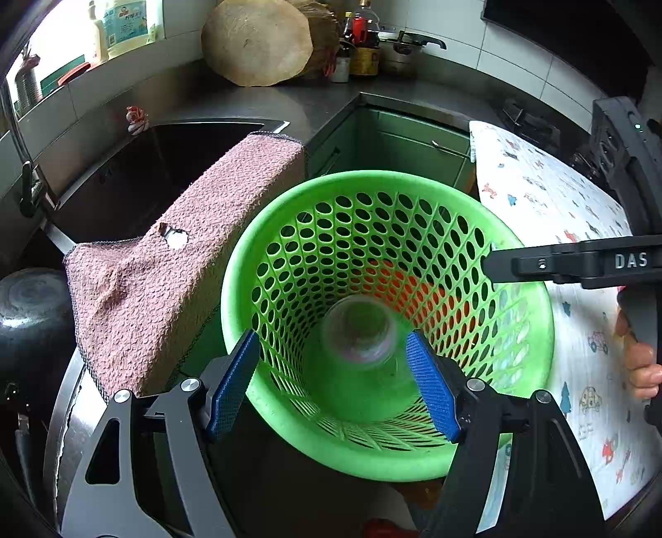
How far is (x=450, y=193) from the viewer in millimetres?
243

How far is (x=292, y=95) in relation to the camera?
0.50 metres

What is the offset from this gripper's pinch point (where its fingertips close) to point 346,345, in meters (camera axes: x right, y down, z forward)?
(0.020, 0.080, 0.230)

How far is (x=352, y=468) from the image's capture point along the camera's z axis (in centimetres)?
10.2

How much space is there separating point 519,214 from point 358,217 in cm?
22.9

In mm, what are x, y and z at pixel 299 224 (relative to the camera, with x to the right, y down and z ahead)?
(-33, -41, 243)

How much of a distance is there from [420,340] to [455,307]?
218mm

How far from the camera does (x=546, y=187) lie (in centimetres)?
32.0

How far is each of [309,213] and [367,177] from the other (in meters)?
0.07

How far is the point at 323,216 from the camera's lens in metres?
0.26

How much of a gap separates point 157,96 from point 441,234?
75.0cm

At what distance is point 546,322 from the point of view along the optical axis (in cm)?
15.5

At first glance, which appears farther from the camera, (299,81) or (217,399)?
(299,81)

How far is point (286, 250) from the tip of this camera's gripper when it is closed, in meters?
0.13

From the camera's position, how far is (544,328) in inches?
6.03

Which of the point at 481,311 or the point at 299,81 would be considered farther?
the point at 299,81

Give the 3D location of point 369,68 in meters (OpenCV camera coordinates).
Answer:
(0.112, -0.622, 0.617)

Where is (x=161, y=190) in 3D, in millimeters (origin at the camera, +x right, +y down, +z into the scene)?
(-424, -189, 505)

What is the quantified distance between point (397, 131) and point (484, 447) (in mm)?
711

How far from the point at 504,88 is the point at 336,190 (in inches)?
43.44

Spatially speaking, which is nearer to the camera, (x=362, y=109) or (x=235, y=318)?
(x=235, y=318)

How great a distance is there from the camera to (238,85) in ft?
1.89

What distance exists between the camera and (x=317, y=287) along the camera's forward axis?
1.077 feet

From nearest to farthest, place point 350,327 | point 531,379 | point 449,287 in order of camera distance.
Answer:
point 531,379, point 449,287, point 350,327

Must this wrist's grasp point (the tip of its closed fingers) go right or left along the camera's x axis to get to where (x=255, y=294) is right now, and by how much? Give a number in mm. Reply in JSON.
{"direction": "left", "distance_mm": 61}

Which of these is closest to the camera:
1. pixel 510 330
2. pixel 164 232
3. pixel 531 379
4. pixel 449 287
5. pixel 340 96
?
pixel 531 379

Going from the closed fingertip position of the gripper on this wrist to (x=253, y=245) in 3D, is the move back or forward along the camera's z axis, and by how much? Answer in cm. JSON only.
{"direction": "forward", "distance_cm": 5.9}
